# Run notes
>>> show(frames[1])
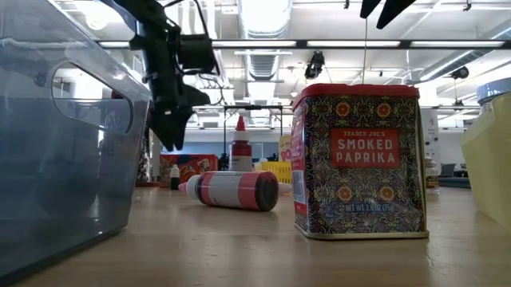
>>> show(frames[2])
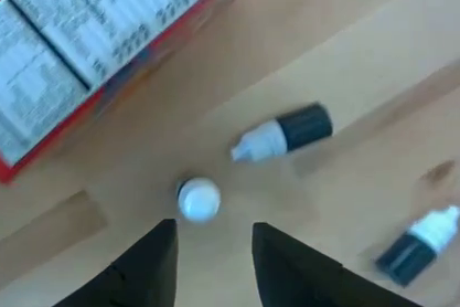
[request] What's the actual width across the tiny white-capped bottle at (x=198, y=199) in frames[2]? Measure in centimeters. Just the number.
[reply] 1.9
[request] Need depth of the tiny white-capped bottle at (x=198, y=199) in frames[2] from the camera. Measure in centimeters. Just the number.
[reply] 15.4
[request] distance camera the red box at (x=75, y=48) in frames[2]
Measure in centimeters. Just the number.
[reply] 10.1
